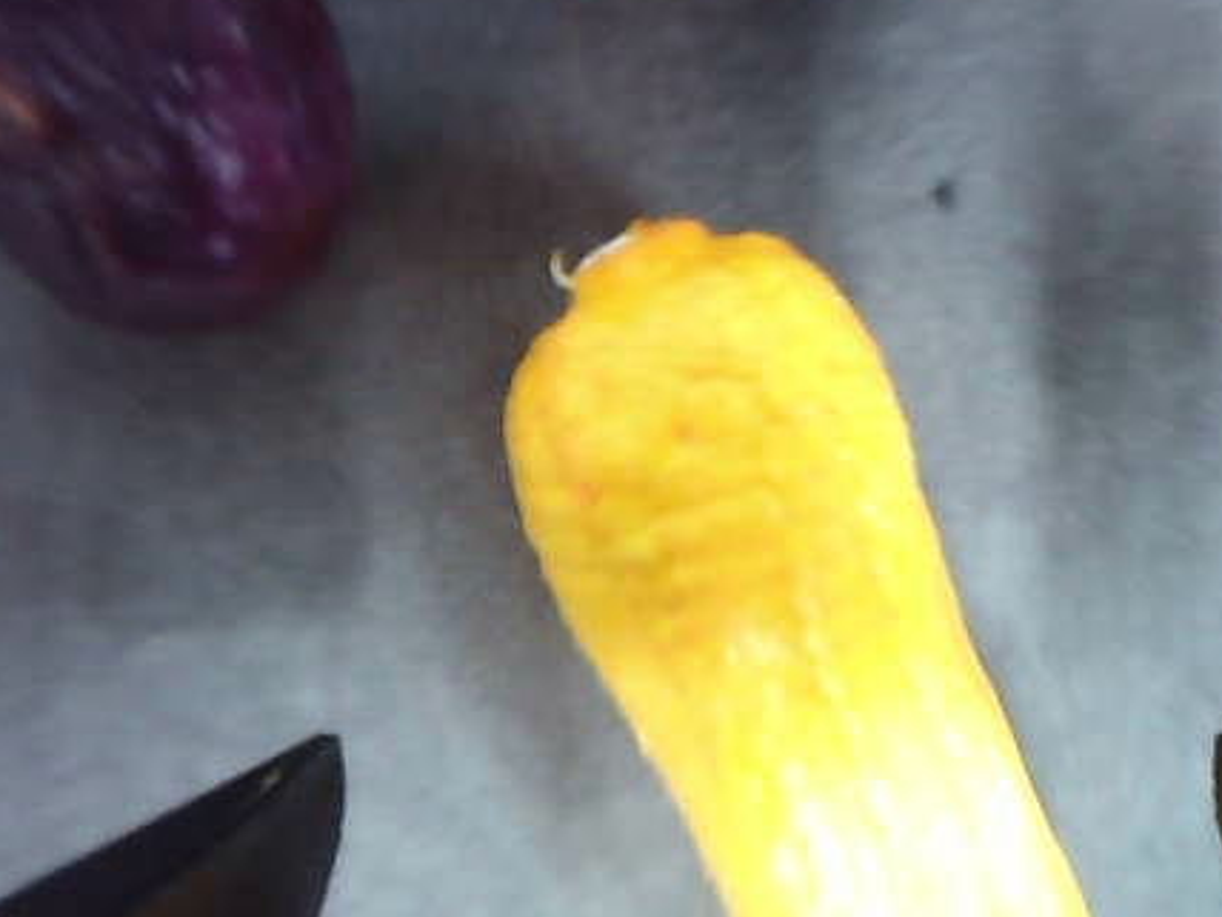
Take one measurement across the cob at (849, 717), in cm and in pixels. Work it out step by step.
Physical span ≈ 3.8 cm
Opposite edges: (670, 784), (983, 668)
Span in the image = √((983 − 670)² + (784 − 668)²) = 334 px
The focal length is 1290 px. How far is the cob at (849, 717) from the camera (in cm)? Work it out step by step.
Depth = focal length × physical span ÷ span in the image = 1290 × 3.8 ÷ 334 = 14.7 cm
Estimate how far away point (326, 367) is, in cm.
16.1
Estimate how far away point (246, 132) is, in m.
0.12
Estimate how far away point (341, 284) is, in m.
0.16
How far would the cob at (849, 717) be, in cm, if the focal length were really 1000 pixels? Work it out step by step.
Depth = focal length × physical span ÷ span in the image = 1000 × 3.8 ÷ 334 = 11.4 cm
